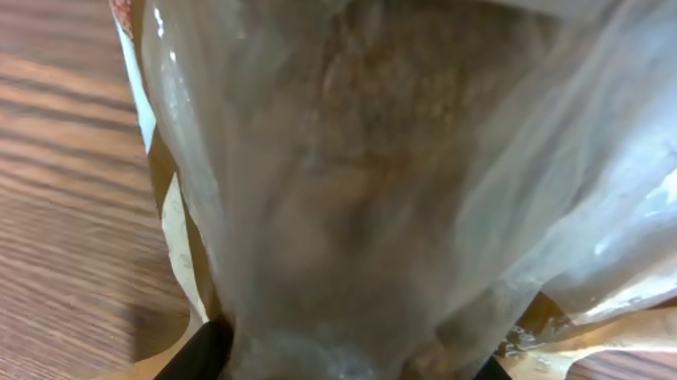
Let me know the depth of the point at (124, 92).
(a) 9 centimetres
(b) 5 centimetres
a
Work out which of the point at (95, 193) and the point at (665, 85) is closer to the camera.
(a) the point at (665, 85)
(b) the point at (95, 193)
a
If I'm looking through this camera, how far away is the point at (641, 308)?
(a) 20 centimetres
(b) 9 centimetres
b
Which has more distance from the camera: the point at (589, 366) or the point at (389, 72)?
(a) the point at (389, 72)
(b) the point at (589, 366)
b
